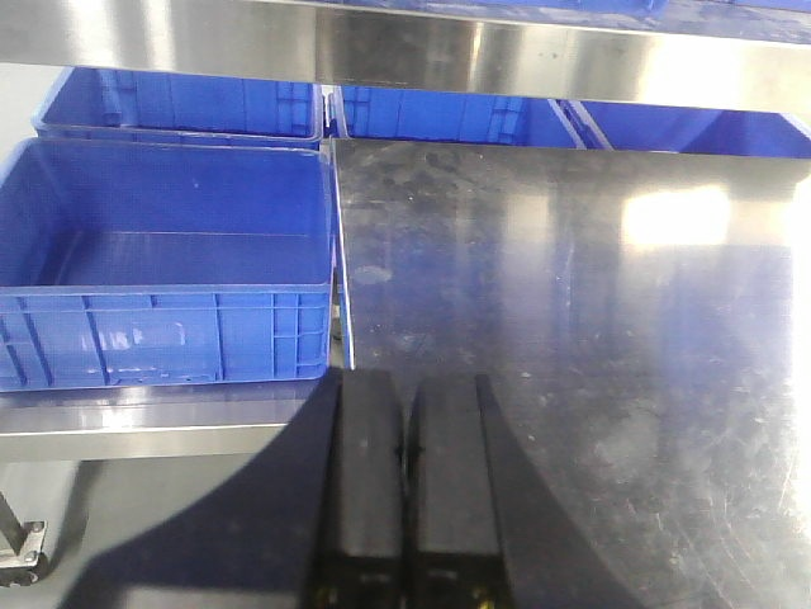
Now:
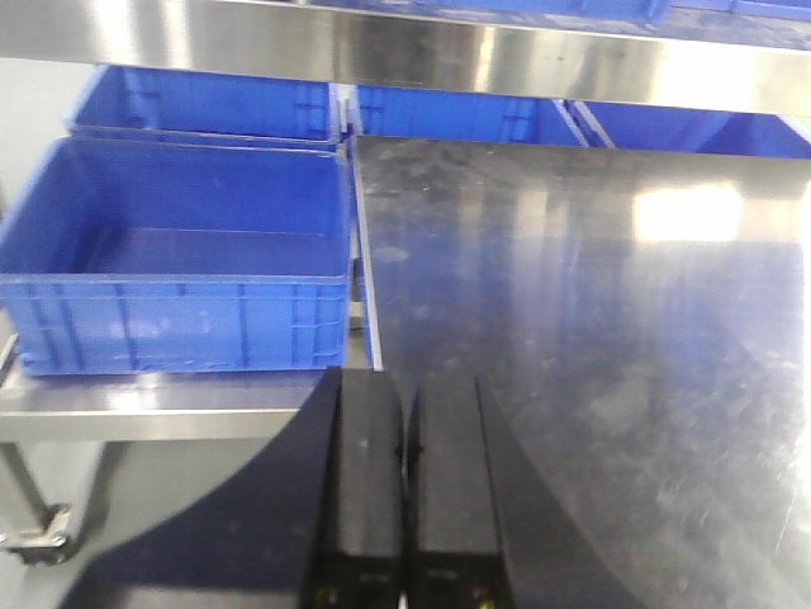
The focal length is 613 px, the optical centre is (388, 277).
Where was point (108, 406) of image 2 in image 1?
[80, 424]
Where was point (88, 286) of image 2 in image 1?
[53, 299]
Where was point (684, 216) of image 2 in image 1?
[688, 225]
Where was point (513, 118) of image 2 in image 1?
[503, 111]
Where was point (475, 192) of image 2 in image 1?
[465, 201]
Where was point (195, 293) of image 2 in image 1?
[168, 304]
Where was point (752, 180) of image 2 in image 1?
[756, 184]
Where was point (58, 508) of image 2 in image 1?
[33, 526]
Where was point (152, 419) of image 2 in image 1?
[126, 436]
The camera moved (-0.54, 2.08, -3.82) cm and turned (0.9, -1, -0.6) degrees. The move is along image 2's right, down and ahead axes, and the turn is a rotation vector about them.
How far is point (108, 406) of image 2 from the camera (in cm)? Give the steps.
Same point in image 1: (80, 424)
Lens distortion: small
With the camera's turn undone = (80, 424) rotated by (-0.9, 1, 0.6) degrees = (91, 430)
Disparity in y = 430 − 406 = 24 px
Pixels from centre = 430 − 277 = 153 px
Depth = (focal length × move down − pixels from centre × move ahead) / disparity = (613 × 2.08 − 153 × (-3.82)) / 24 = (1275.04 − (-584.46)) / 24 = 1859.5 / 24 = 77.5 cm
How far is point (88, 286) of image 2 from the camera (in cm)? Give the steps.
Same point in image 1: (53, 299)
Lens distortion: small
With the camera's turn undone = (53, 299) rotated by (-0.9, 1, 0.6) degrees = (66, 305)
Disparity in x = 66 − 88 = -22 px
Pixels from centre = 66 − 388 = -322 px
Depth = (focal length × move right − pixels from centre × move ahead) / disparity = (613 × (-0.54) − (-322) × (-3.82)) / (-22) = (-331.02 − 1230.04) / (-22) = -1561.06 / (-22) = 71.0 cm
